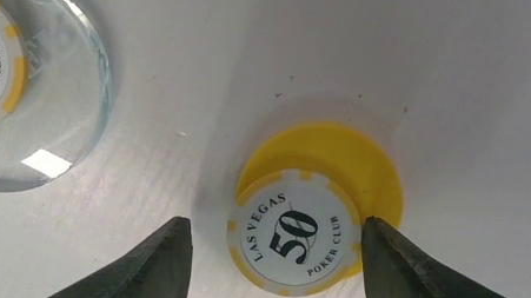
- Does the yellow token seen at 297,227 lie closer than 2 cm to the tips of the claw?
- Yes.
